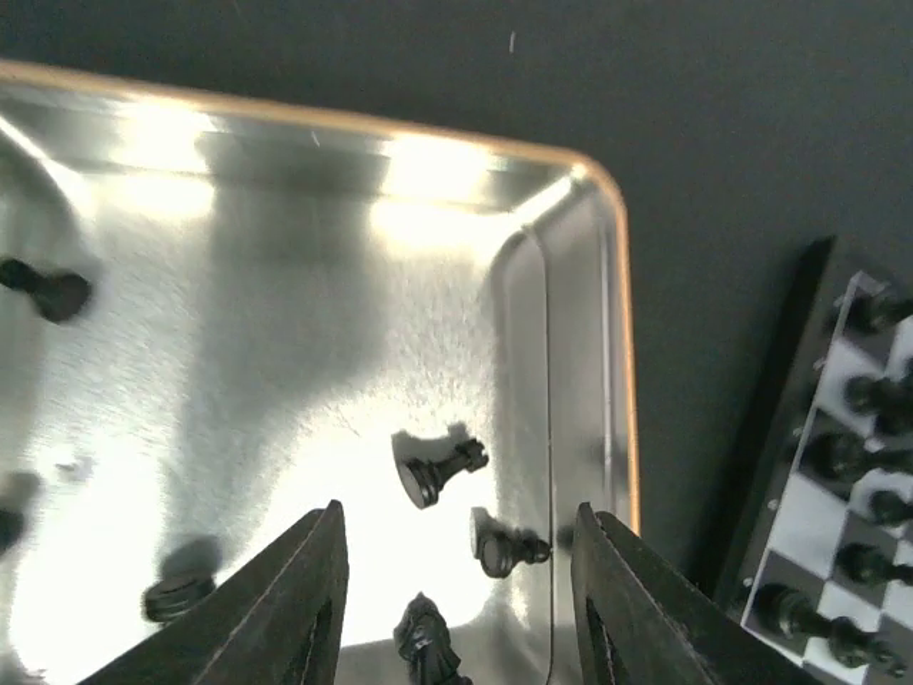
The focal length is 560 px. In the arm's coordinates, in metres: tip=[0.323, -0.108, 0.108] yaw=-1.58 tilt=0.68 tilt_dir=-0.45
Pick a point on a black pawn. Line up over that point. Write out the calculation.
Black pawn: at (422, 478)
Going straight down, the gripper lands at: (370, 489)
Offset right in the picture ≈ 0.014 m
Offset up in the picture ≈ 0.004 m
Picture right, in the arm's axes = (cos(yaw), sin(yaw)) = (cos(-1.58), sin(-1.58)) = (-0.009, -1.000)
Picture up, in the arm's axes = (-sin(yaw), cos(yaw)) = (1.000, -0.009)
Move = offset right * picture right + offset up * picture up = 0.014 * (-0.009, -1.000) + 0.004 * (1.000, -0.009) = (0.004, -0.014) m
Goal = tip + move = (0.323, -0.108) + (0.004, -0.014) = (0.327, -0.122) m
Length of the move = sqrt(0.004^2 + (-0.014)^2) = 0.015 m
Lined up to begin with (within 0.02 m)? 0.015 < 0.02, so yes
